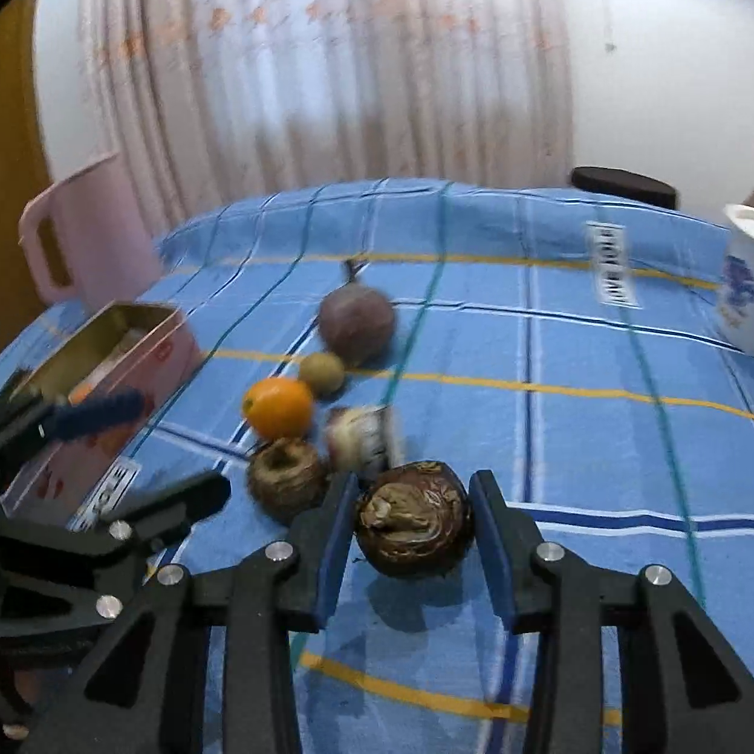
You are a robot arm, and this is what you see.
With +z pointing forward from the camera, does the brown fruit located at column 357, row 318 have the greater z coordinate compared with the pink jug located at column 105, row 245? No
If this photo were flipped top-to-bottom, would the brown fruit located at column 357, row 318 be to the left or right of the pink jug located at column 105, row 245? Right
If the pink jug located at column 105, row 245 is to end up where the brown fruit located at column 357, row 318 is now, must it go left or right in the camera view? Right
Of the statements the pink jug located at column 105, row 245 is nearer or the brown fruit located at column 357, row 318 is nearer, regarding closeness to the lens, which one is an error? The pink jug is nearer
